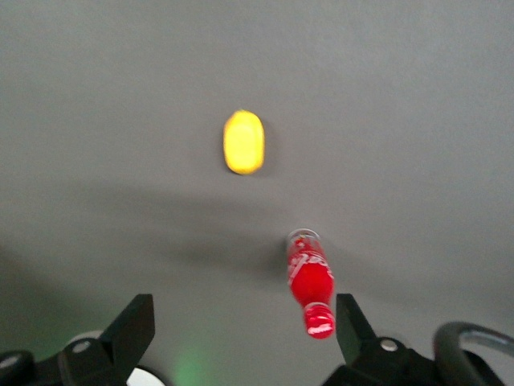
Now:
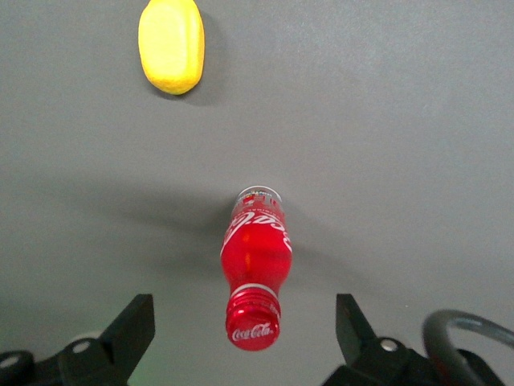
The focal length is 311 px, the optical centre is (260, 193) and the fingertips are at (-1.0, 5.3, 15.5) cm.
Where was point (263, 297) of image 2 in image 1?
[323, 309]
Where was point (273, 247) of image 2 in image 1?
[322, 277]
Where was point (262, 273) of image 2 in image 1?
[319, 294]
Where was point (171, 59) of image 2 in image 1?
[245, 156]
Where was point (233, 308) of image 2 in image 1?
[308, 316]
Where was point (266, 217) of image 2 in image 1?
[315, 257]
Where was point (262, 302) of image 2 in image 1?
[323, 312]
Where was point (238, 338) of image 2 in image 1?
[311, 332]
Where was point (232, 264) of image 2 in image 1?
[300, 290]
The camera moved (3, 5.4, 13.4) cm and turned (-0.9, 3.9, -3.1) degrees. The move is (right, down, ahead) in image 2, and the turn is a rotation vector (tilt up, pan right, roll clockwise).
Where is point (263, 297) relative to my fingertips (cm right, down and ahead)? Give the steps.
Same point in image 1: (323, 309)
Lens distortion: small
With the camera's turn undone = (323, 309) rotated by (0.9, -3.9, 3.1) degrees = (295, 305)
Parallax in x = 295 - 263 = 32 px
Pixels from centre = 295 - 260 = 35 px
Depth = (focal length * move right - pixels from centre * move ahead) / parallax = (311 * 3 - 35 * 13.4) / 32 = (933 - 469) / 32 = 464 / 32 = 14.5 cm
Right of the camera = (x - centre x) * depth / focal length = (263 - 260) * 14.5 / 311 = 0.1 cm
Down from the camera = (y - centre y) * depth / focal length = (297 - 193) * 14.5 / 311 = 4.8 cm
From the fingertips = (right, down, depth) - fingertips = (0.1, 4.8, 14.5) - (-1.0, 5.3, 15.5) = (1.1, -0.5, -1.0) cm
Between the fingers? yes
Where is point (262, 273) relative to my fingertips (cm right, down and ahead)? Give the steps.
Same point in image 1: (319, 294)
Lens distortion: small
With the camera's turn undone = (319, 294) rotated by (0.9, -3.9, 3.1) degrees = (292, 290)
Parallax in x = 292 - 262 = 30 px
Pixels from centre = 292 - 260 = 32 px
Depth = (focal length * move right - pixels from centre * move ahead) / parallax = (311 * 3 - 32 * 13.4) / 30 = (933 - 428.8) / 30 = 504.2 / 30 = 16.8 cm
Right of the camera = (x - centre x) * depth / focal length = (262 - 260) * 16.8 / 311 = 0.1 cm
Down from the camera = (y - centre y) * depth / focal length = (273 - 193) * 16.8 / 311 = 4.3 cm
From the fingertips = (right, down, depth) - fingertips = (0.1, 4.3, 16.8) - (-1.0, 5.3, 15.5) = (1.1, -1.0, 1.3) cm
Between the fingers? maybe
